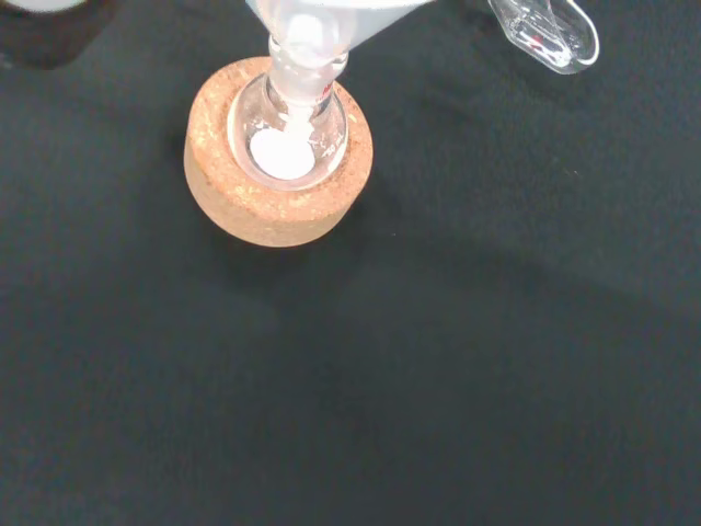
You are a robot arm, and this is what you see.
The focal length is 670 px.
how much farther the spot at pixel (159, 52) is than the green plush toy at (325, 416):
Not in view
measured depth of the round-bottom flask:
264 millimetres
